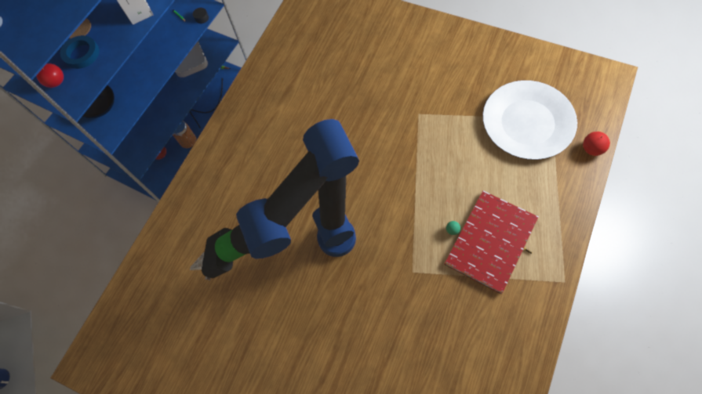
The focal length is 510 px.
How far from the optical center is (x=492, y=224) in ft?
4.477

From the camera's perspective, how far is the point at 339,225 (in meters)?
1.223

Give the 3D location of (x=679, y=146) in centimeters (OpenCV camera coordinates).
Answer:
(135.9, -20.7, 209.3)

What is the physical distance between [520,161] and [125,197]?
64.02 inches

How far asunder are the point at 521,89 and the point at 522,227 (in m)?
0.444

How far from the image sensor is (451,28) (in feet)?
5.428

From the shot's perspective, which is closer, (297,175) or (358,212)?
(297,175)

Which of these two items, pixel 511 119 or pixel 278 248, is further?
pixel 511 119

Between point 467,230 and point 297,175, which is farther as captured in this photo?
point 467,230

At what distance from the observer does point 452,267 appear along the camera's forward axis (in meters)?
1.339

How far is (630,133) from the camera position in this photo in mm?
2131

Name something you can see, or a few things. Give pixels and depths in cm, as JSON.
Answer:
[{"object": "book", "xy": [492, 241], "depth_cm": 134.6}, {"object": "plate", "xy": [529, 119], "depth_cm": 149.8}, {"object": "ball", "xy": [452, 228], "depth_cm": 134.7}]

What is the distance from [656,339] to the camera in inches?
71.13

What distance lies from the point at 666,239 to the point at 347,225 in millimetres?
1407

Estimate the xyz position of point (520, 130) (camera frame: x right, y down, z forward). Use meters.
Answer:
(0.497, -0.195, 1.486)

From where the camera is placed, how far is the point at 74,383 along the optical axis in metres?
1.291

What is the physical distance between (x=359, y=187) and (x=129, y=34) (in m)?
0.943

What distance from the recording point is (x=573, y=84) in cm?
154.0
